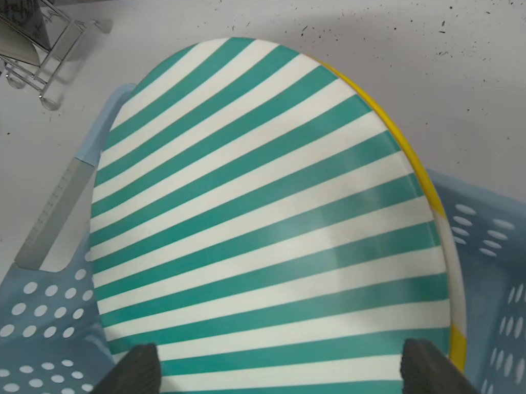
gripper has to go left to reach the blue basket at <525, 255>? Yes or no?
=> No
For this image, determine the depth of the blue basket at <525, 255>.
=> ~18 centimetres
